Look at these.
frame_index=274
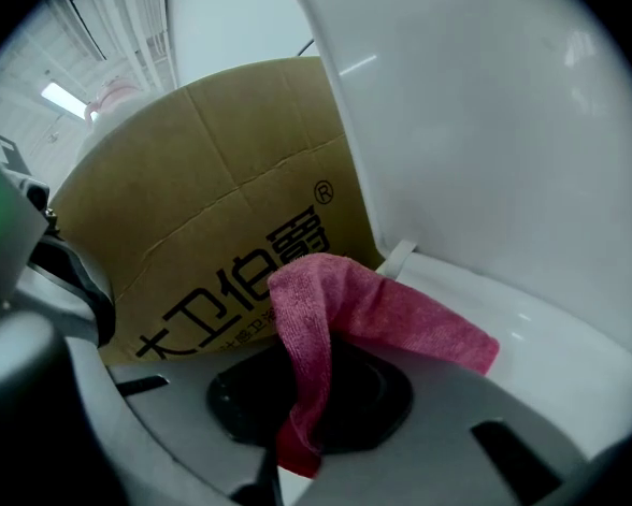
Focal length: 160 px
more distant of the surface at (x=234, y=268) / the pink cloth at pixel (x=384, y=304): surface at (x=234, y=268)
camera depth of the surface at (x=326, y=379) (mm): 78
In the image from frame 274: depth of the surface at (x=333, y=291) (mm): 91
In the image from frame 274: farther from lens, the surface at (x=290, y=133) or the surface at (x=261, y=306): surface at (x=261, y=306)
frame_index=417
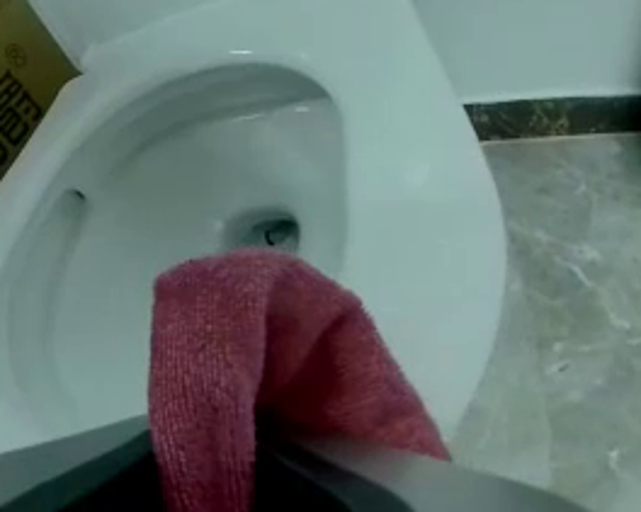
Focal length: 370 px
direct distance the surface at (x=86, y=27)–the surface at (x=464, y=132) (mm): 382
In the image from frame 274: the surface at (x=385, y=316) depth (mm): 102
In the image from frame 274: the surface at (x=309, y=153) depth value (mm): 194
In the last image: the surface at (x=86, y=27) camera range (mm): 296
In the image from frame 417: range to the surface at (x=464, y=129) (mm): 178
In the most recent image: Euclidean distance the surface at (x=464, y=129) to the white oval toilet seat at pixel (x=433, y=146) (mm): 19
